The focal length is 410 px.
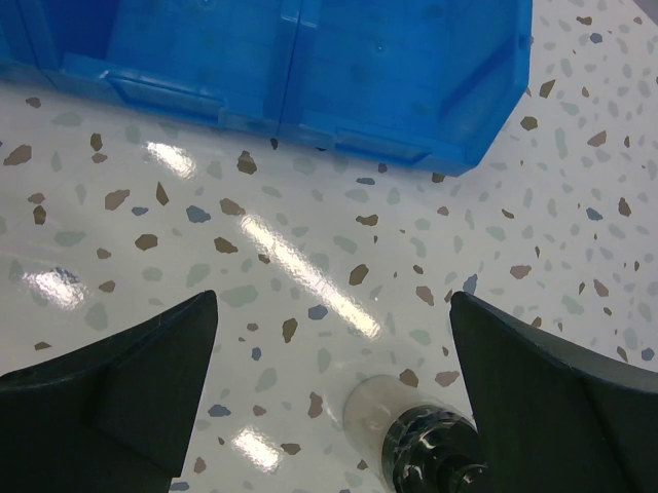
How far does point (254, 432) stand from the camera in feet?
1.00

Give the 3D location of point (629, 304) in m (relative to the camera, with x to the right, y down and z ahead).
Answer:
(0.288, 0.051, 0.393)

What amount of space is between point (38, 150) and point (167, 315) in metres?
0.26

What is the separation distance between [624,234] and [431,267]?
215 mm

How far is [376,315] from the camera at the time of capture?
33.6 centimetres

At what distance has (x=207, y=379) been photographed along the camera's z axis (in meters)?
0.30

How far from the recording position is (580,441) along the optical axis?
6.6 cm

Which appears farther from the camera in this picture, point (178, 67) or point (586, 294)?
point (586, 294)

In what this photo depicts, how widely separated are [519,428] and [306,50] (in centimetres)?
22.8

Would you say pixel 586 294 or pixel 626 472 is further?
pixel 586 294

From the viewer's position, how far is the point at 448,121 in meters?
0.34

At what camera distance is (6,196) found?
285 millimetres

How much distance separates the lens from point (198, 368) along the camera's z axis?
13.2 centimetres

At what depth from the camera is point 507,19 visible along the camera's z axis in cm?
27.4

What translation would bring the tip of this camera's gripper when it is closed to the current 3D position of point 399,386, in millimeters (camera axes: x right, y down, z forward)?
(47, 80, 147)

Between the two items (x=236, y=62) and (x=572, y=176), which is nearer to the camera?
(x=236, y=62)

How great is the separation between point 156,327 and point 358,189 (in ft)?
0.84

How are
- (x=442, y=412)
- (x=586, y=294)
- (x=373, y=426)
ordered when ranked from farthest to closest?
(x=586, y=294), (x=373, y=426), (x=442, y=412)

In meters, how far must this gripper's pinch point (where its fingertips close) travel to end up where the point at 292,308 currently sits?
0.18

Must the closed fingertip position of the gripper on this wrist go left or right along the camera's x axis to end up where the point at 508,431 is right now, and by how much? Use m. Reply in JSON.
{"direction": "right", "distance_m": 0.043}

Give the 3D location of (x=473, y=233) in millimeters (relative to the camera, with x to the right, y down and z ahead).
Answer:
(123, -17, 364)

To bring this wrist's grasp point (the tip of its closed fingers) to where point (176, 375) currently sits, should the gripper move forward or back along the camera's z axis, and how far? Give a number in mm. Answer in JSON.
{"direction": "back", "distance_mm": 34}

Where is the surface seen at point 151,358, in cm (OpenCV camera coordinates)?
(-4.6, 2.7, 10.1)

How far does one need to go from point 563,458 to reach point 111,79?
30.4 centimetres

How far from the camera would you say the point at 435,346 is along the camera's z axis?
1.128 feet

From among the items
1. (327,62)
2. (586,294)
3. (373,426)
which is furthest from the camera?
(586,294)

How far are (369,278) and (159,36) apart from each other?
25.8 cm
